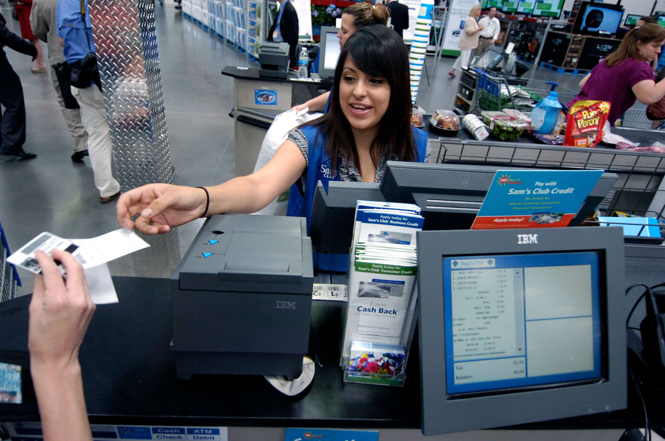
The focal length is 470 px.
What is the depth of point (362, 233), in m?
0.782
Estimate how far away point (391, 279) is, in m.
0.742
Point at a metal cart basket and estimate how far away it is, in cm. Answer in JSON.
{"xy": [514, 92], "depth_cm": 268.8}
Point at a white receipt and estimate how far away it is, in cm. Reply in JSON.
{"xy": [79, 248], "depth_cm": 73.2}
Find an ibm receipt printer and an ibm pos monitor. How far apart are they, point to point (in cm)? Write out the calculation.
Ibm receipt printer: at (244, 297), depth ≈ 72.5 cm
Ibm pos monitor: at (521, 325), depth ≈ 74.1 cm
Offset in the image plane ≈ 43.9 cm
Depth offset = 74.1 - 72.5 = 1.6 cm
Total distance = √(offset in the image plane² + depth offset²) = √(43.9² + 1.6²) = 43.9 cm
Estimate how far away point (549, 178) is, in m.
0.764
